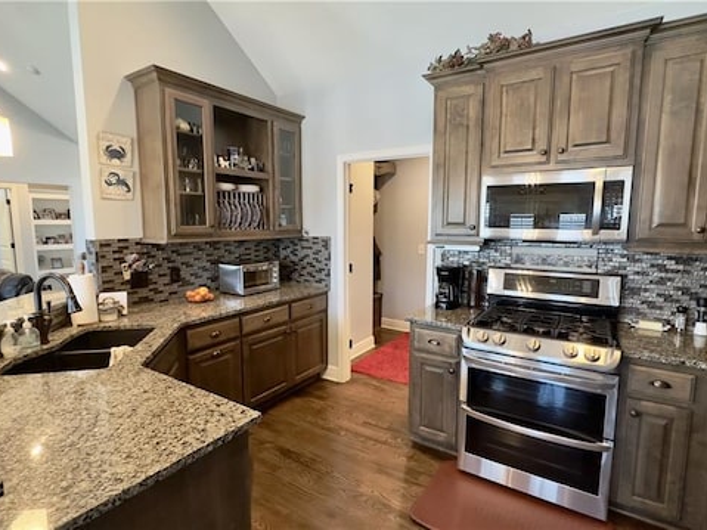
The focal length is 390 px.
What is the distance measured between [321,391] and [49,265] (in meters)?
5.29

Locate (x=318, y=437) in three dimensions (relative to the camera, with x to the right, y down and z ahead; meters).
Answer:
(-0.26, 1.25, 2.84)

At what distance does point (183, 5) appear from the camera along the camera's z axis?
3.07 metres

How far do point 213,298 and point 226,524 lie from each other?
2103 mm

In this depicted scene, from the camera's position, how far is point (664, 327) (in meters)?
2.26

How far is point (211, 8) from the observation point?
325 cm

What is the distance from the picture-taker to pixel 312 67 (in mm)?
3442

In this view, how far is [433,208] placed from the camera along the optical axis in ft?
8.90

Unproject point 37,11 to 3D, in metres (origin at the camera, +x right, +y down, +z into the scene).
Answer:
(-2.46, -1.98, 3.07)

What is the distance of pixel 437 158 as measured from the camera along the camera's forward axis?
2.63m

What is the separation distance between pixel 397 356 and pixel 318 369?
110 centimetres

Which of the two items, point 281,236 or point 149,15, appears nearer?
point 149,15

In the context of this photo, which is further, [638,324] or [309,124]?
[309,124]

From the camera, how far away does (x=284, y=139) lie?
3.64m

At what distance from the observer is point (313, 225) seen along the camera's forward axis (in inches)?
150

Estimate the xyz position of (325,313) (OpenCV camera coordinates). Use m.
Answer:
(-0.27, 0.47, 3.74)

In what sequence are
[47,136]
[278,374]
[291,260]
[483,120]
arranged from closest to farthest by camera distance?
[483,120] → [278,374] → [291,260] → [47,136]

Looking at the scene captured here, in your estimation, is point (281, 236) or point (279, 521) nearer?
point (279, 521)

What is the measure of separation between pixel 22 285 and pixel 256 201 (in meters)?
2.18

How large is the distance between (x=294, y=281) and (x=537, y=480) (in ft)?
8.66

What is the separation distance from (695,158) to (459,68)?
1365 millimetres

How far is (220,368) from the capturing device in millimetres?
2759

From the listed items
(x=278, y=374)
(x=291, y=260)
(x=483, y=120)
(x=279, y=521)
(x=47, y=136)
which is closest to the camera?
(x=279, y=521)
